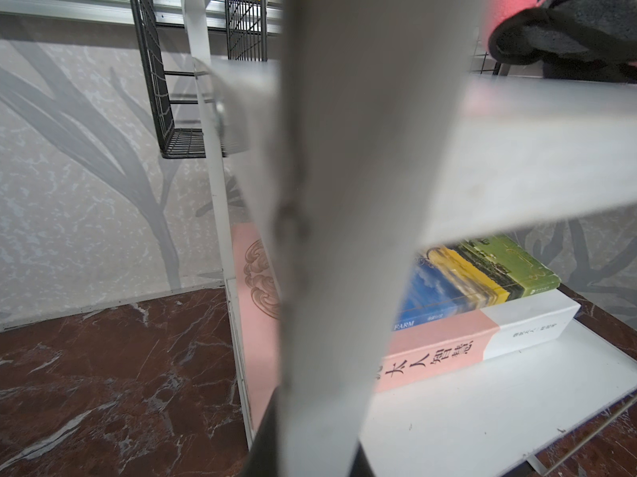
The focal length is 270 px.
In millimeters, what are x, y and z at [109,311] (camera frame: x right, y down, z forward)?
(-345, 112, 423)

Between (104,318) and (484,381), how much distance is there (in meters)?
0.51

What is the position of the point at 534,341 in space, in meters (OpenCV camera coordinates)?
(0.172, 0.077, 0.222)

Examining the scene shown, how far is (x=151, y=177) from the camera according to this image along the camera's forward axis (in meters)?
0.39

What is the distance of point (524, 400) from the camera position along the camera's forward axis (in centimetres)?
19.3

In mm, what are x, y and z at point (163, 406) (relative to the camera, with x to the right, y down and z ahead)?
(-193, 195, 323)

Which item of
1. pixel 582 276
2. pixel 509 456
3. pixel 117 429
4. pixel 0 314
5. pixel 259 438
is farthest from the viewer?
pixel 582 276

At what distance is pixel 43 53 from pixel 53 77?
0.073 ft

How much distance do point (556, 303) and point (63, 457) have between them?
19.54 inches

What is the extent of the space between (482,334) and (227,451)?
0.29m

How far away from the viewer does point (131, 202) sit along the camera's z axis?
1.311 feet

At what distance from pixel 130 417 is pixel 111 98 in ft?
1.23

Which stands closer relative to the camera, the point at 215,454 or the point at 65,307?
the point at 215,454

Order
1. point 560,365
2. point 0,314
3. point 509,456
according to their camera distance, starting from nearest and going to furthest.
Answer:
1. point 509,456
2. point 560,365
3. point 0,314

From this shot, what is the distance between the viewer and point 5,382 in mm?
322

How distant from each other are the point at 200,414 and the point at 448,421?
28.4 centimetres

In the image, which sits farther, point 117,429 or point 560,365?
point 117,429

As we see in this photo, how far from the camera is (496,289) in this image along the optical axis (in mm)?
212

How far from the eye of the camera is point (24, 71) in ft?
0.94

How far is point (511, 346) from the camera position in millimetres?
213

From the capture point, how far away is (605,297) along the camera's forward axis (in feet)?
1.98

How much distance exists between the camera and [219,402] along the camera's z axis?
33.3 centimetres

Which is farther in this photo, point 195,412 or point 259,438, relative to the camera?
point 195,412
